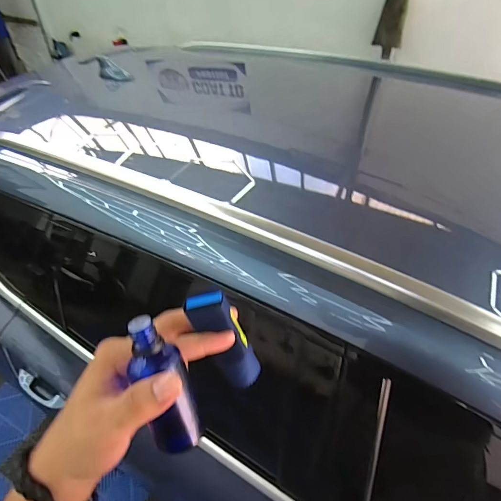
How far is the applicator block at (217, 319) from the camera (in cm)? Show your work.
Edges: (199, 293), (248, 387)
True size ≈ 8.5 cm
Apparent size = √((248 - 199)² + (387 - 293)²) = 106 px
Focal length ≈ 370 px
Distance from the camera = focal length · true size / apparent size = 370 · 8.5 / 106 = 29.7 cm
